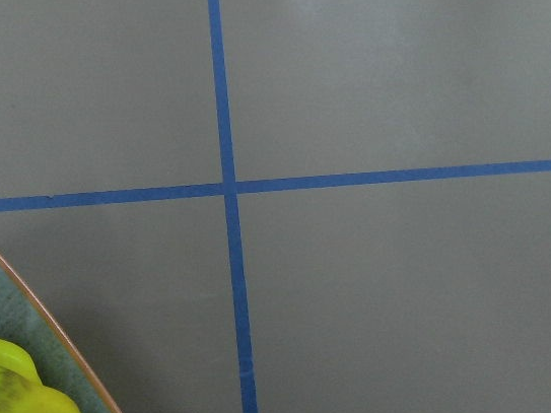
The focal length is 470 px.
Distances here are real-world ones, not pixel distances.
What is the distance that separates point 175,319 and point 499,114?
0.33 meters

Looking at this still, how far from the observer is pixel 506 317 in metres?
0.36

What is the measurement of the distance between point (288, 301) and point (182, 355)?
0.276 feet

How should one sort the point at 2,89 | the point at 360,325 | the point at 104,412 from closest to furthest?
the point at 104,412
the point at 360,325
the point at 2,89

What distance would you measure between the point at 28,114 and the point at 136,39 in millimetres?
109

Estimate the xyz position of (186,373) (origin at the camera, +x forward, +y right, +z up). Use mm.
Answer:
(326, -62, -115)

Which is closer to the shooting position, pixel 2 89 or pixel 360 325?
pixel 360 325

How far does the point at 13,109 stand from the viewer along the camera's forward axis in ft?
1.22

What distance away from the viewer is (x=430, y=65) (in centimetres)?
42.9

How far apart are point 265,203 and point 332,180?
2.31 inches

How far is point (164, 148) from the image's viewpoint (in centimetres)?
37.6

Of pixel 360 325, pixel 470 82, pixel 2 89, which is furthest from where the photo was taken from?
pixel 470 82

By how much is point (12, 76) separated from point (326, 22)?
0.27 metres

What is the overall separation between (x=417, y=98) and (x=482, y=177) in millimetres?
88

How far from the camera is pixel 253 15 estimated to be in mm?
425

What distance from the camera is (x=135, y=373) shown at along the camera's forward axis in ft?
1.06

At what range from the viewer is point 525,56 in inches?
17.48

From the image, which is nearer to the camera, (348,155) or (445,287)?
(445,287)

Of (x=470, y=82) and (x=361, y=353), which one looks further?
(x=470, y=82)

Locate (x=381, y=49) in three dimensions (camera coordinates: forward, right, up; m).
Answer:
(0.429, 0.096, 0.144)

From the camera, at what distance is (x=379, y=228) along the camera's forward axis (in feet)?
1.23

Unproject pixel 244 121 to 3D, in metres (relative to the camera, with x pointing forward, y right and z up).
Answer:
(0.391, -0.026, 0.071)

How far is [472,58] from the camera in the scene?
1.432ft
